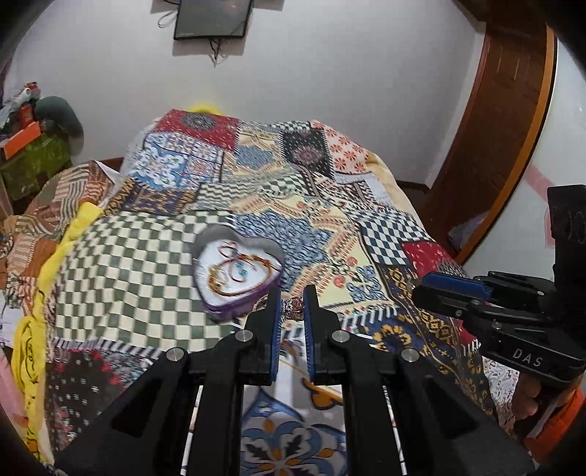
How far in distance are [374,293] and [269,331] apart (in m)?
0.179

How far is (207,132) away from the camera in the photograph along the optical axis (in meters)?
0.563

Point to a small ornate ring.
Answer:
[293,306]

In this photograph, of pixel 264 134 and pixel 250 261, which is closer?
pixel 250 261

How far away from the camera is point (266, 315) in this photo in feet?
0.308

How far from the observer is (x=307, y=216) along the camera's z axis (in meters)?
0.335

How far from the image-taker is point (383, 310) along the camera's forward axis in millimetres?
205

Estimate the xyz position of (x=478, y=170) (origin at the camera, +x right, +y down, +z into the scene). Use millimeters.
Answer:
(1517, -540, 1321)

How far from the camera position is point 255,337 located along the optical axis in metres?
0.078

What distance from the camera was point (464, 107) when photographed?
1335 millimetres

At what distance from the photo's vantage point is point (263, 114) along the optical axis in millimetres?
1239

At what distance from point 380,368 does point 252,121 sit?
1441 millimetres

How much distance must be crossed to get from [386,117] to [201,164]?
1.501m

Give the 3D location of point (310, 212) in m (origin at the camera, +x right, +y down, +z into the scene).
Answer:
(0.025, -0.037, 0.342)

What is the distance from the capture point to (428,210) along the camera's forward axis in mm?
1766

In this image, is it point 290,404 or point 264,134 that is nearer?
point 290,404

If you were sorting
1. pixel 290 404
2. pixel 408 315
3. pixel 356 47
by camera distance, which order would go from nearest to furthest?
pixel 290 404, pixel 408 315, pixel 356 47

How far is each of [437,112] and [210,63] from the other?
177.3 cm
